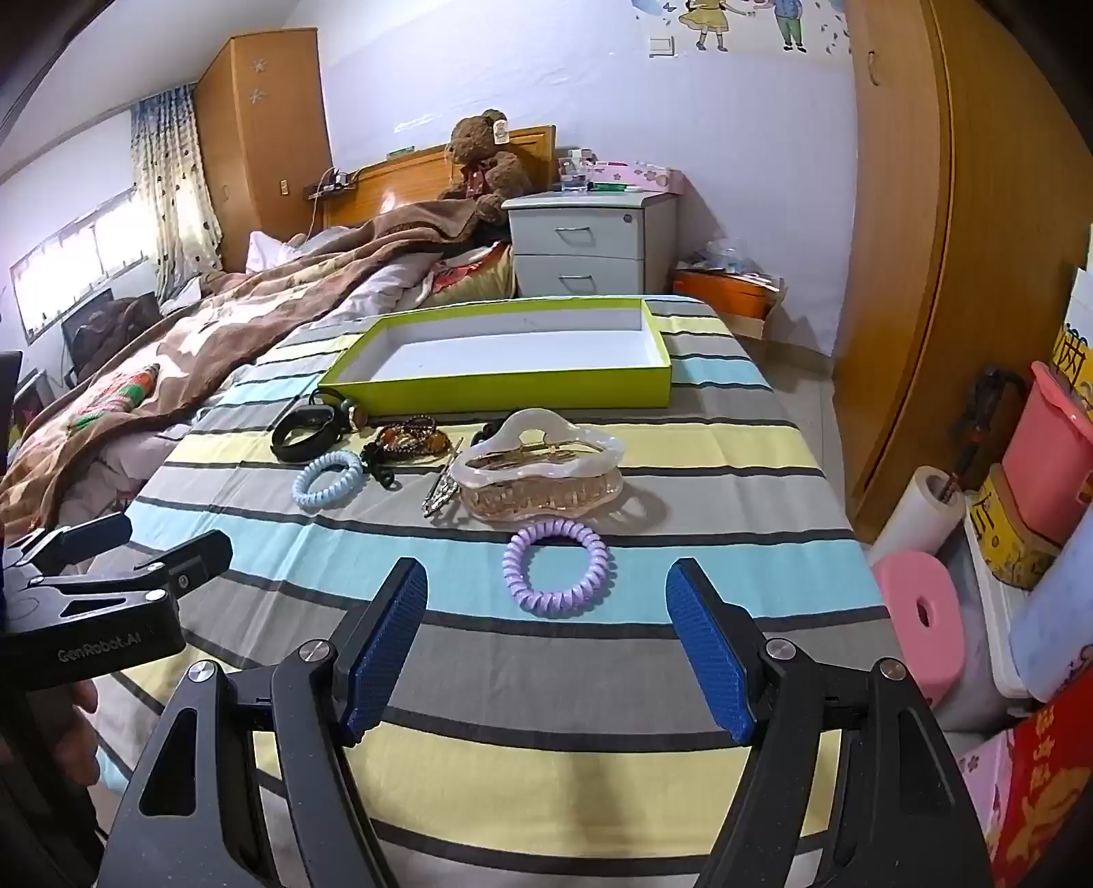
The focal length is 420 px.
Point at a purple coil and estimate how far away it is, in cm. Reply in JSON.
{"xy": [540, 602], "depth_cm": 18.0}
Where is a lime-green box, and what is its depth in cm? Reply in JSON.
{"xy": [555, 352], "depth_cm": 37.3}
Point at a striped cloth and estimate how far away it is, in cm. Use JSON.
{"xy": [537, 751], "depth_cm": 13.1}
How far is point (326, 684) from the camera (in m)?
0.07
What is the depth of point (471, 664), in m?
0.16
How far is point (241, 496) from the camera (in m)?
0.26
